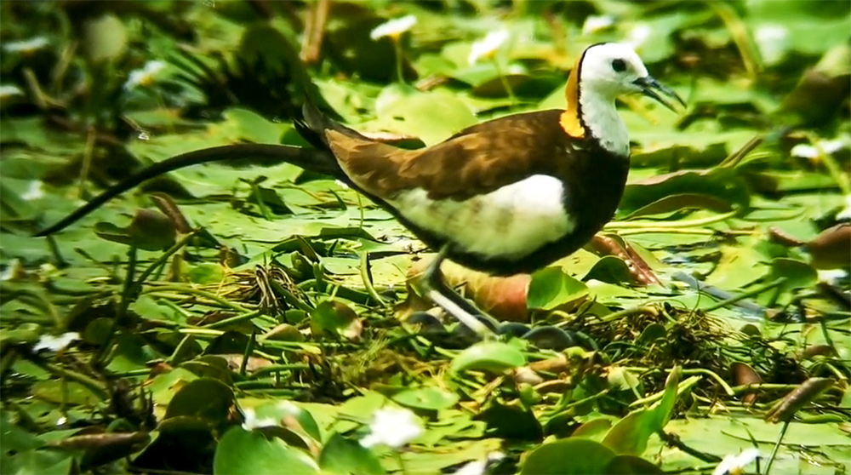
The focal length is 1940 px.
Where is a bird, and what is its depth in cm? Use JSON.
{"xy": [482, 175], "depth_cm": 142.0}
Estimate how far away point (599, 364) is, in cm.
139.0
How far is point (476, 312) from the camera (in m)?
1.42
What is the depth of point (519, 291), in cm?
142.9
